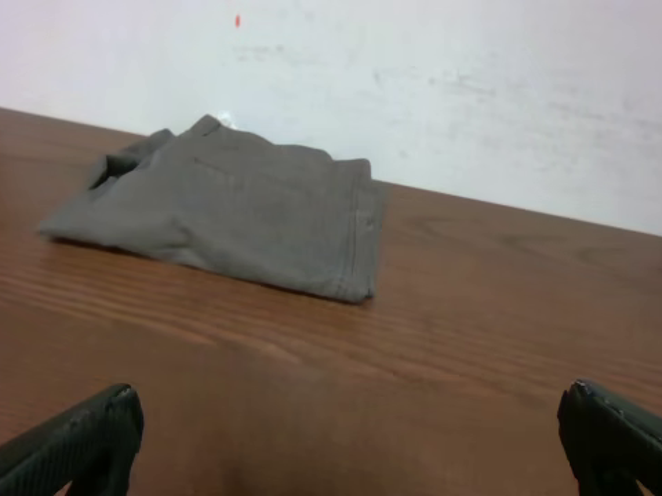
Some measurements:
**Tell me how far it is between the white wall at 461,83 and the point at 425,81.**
43mm

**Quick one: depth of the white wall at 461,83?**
530mm

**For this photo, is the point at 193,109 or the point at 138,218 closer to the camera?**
The point at 138,218

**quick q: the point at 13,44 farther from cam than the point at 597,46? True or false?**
True

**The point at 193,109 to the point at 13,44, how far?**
238mm

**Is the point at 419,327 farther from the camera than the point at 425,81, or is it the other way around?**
The point at 425,81

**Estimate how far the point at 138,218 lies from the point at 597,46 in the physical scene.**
516mm

